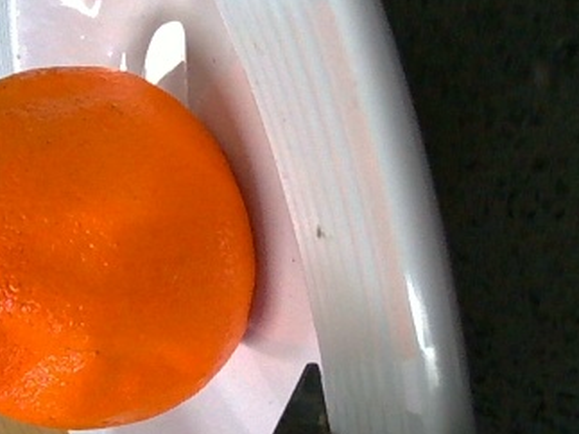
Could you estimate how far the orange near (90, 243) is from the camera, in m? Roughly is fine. 0.12m
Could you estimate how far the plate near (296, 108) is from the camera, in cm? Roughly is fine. 7cm
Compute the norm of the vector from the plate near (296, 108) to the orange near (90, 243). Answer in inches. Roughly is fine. 3in
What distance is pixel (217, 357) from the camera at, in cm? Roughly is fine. 14cm
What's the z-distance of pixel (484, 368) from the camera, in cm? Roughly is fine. 14cm
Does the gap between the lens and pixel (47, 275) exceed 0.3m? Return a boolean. False
